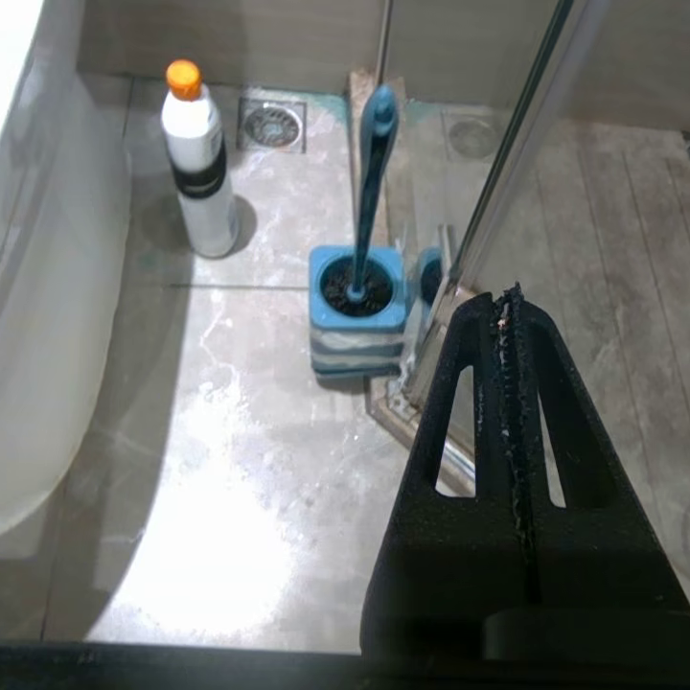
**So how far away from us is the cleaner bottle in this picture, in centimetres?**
The cleaner bottle sits about 63.9 centimeters away.

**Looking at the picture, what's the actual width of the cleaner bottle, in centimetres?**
Around 6.1 centimeters across.

